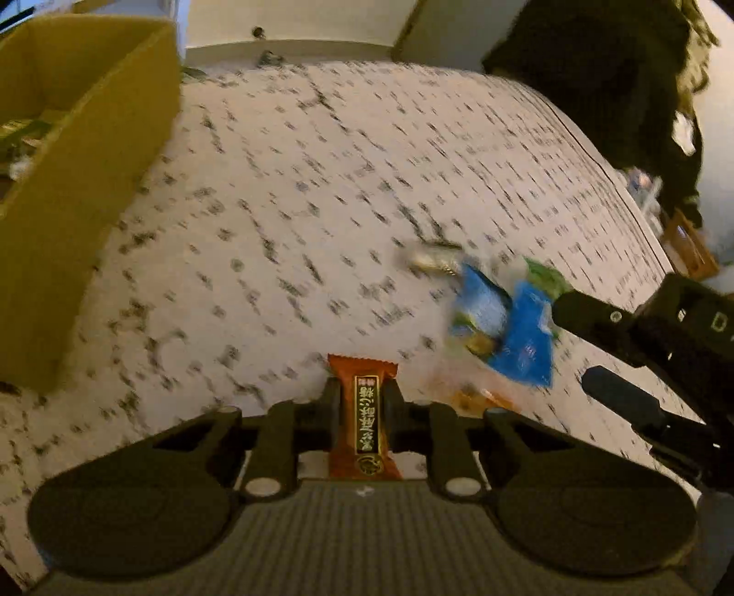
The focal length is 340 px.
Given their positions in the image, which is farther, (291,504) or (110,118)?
(110,118)

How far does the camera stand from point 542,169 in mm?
322

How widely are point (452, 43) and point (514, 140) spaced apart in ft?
3.58

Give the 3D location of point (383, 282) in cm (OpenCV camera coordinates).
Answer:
(1.1, -1.4, 20.1)

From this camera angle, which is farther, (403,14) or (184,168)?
(403,14)

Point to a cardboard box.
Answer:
(77, 184)

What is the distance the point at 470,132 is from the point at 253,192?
23.4cm

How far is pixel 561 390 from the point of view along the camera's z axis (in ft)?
0.68

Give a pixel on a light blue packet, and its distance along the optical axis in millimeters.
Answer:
[480,306], 196 millimeters

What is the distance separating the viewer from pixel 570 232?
29.3 cm

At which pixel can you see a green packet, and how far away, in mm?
[543, 278], 210 mm

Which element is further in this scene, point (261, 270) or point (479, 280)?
point (479, 280)

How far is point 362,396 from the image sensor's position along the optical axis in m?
0.13

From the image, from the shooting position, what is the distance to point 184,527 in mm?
43

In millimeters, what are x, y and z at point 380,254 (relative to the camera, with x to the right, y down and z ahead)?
(10, -32, 209)

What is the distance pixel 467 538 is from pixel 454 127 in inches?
13.58

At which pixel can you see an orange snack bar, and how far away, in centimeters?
(365,415), 12.5 centimeters

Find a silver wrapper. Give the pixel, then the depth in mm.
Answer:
(429, 256), 209 mm

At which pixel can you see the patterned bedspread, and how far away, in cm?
[320, 205], 21.1 cm

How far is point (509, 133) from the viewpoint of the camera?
334 millimetres

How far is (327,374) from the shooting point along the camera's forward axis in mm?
168

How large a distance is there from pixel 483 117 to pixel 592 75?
27.4 cm

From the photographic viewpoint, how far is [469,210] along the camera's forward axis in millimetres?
253
